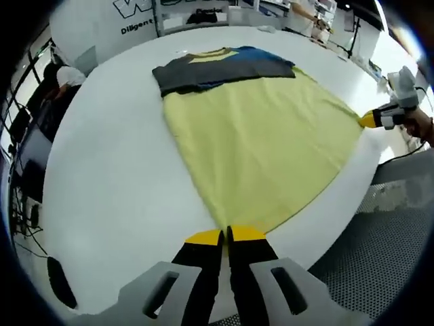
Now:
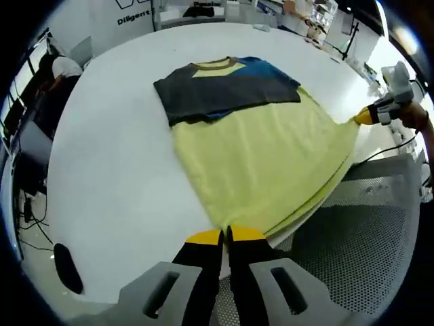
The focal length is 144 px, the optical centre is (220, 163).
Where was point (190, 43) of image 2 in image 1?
[191, 43]
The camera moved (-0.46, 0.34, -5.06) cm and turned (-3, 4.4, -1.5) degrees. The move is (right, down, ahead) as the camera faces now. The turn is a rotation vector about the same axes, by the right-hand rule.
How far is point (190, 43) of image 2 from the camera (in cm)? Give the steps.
Match in image 1: (191, 43)
Lens distortion: too large to triangulate
Estimated depth: about 41.8 cm
